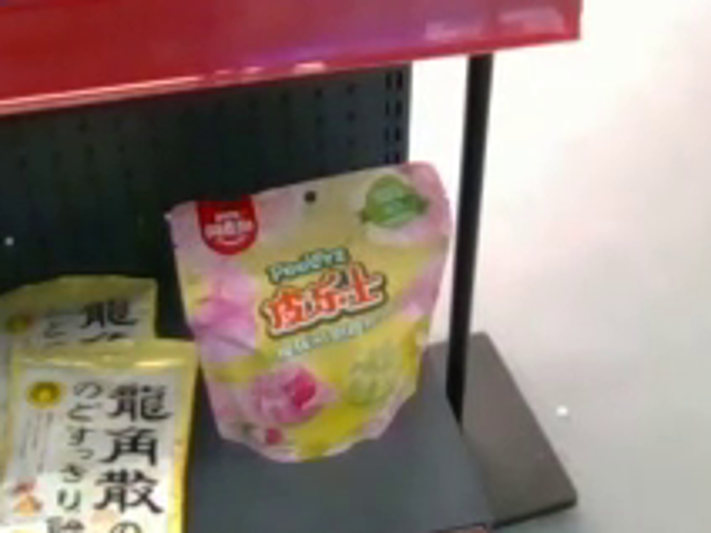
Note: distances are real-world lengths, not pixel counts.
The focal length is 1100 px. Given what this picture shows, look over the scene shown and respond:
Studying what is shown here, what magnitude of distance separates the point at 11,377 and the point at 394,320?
28.3 cm

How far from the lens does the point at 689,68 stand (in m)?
2.040

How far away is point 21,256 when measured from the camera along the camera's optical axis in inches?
34.21

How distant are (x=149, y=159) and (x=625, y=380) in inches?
35.36

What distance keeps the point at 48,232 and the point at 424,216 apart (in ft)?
1.097

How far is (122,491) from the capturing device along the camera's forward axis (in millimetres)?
720

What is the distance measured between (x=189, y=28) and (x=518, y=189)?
4.655 feet

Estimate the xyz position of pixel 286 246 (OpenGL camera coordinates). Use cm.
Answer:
(-4.0, 1.0, -66.8)

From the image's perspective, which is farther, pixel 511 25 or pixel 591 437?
pixel 591 437

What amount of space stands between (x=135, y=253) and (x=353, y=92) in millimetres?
220

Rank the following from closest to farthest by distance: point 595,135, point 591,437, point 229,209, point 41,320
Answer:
point 229,209, point 41,320, point 591,437, point 595,135

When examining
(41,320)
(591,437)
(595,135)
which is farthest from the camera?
(595,135)

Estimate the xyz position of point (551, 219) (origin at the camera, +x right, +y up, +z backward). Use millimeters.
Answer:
(311, 70, -1751)

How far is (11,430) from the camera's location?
2.457 feet

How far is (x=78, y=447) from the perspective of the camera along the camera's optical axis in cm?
74.1

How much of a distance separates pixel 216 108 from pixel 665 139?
125.2 cm

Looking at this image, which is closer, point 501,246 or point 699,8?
point 501,246

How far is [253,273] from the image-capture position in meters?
0.672

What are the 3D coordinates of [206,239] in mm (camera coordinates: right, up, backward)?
(-88, 14, -655)

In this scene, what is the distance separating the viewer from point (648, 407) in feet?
4.892

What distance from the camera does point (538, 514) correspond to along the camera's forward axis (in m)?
1.345

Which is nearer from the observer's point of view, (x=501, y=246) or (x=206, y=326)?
(x=206, y=326)

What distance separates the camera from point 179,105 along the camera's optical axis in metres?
0.814
